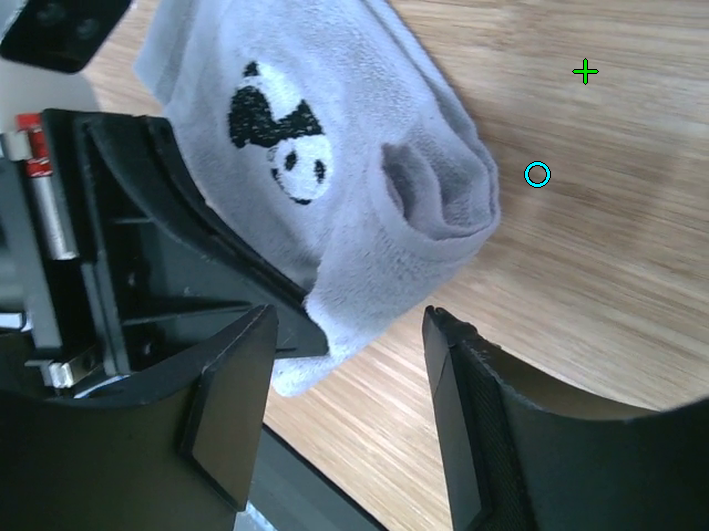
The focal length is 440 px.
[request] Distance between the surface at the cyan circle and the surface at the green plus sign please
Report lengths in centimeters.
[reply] 3.3
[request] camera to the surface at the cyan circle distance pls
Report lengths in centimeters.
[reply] 14.3
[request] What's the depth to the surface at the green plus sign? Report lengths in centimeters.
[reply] 12.5
